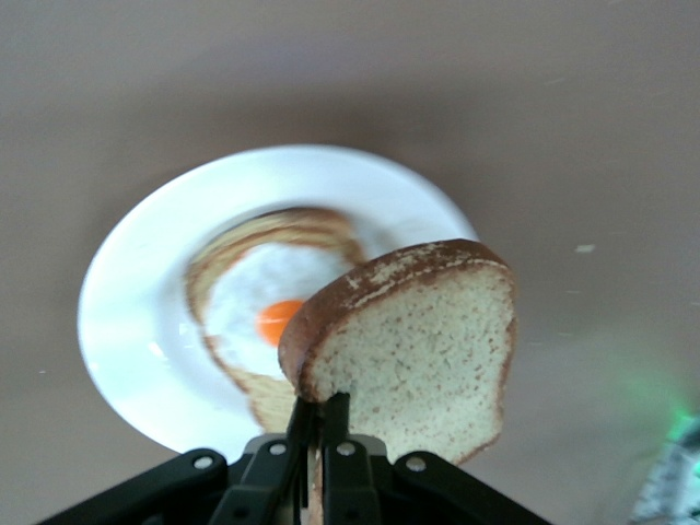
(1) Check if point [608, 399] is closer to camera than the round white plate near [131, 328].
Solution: No
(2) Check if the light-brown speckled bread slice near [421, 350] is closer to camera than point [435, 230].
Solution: Yes
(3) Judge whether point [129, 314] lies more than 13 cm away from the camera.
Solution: Yes
